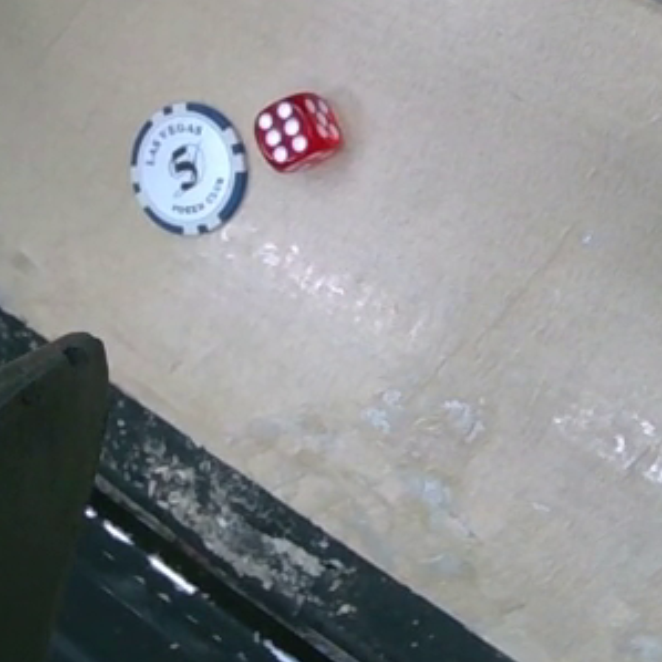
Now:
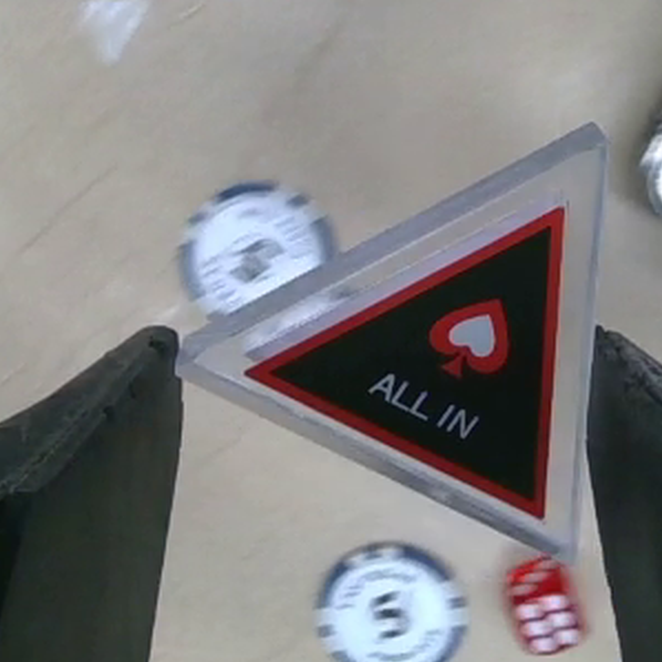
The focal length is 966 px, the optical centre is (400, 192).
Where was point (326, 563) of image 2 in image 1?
[138, 127]
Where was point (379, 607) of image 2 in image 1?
[176, 161]
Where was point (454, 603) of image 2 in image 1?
[235, 149]
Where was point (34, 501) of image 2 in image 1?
on the gripper
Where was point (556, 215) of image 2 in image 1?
out of view
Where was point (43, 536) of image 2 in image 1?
on the gripper
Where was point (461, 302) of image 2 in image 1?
out of view
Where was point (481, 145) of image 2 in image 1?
out of view
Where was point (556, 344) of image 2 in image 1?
out of view
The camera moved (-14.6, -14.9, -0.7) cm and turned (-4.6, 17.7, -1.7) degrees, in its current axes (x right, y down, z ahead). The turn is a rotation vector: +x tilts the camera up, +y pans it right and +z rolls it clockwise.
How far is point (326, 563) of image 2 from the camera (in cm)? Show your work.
Match in image 1: (138, 127)
Lens distortion: small
Without the rotation = (138, 127) rotated by (4.6, -17.7, 1.7) degrees = (-225, 18)
Shift in x = -225 − 326 = -551 px
Pixels from centre = -225 − 400 = -625 px
Depth = (focal length × move right − pixels from centre × move ahead) / shift = (966 × (-14.6) − (-625) × (-0.7)) / (-551) = (-14103.6 − 437.5) / (-551) = -14541.1 / (-551) = 26.4 cm
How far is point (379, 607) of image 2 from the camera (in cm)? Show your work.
Match in image 1: (176, 161)
Lens distortion: small
Without the rotation = (176, 161) rotated by (4.6, -17.7, 1.7) degrees = (-175, 60)
Shift in x = -175 − 379 = -554 px
Pixels from centre = -175 − 400 = -575 px
Depth = (focal length × move right − pixels from centre × move ahead) / shift = (966 × (-14.6) − (-575) × (-0.7)) / (-554) = (-14103.6 − 402.5) / (-554) = -14506.1 / (-554) = 26.2 cm
